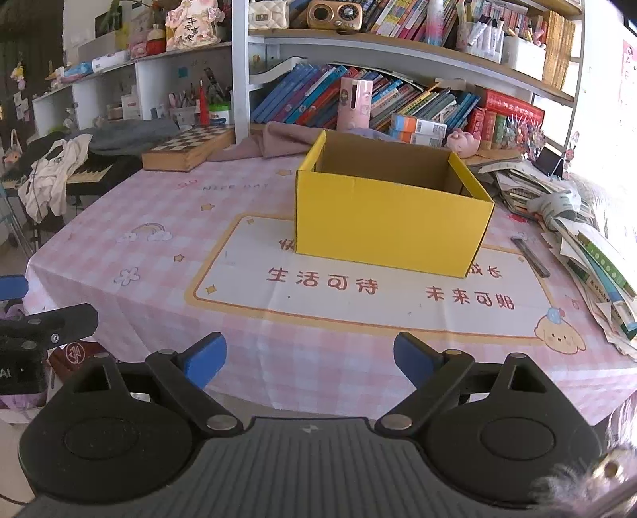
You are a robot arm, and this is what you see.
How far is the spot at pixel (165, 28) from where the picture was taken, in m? 0.64 metres
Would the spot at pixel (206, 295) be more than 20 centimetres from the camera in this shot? Yes
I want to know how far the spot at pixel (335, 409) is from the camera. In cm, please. 34 centimetres
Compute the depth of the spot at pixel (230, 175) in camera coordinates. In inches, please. 24 inches
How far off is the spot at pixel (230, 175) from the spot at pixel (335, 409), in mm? 504 millimetres
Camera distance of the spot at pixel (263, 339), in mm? 301 millimetres
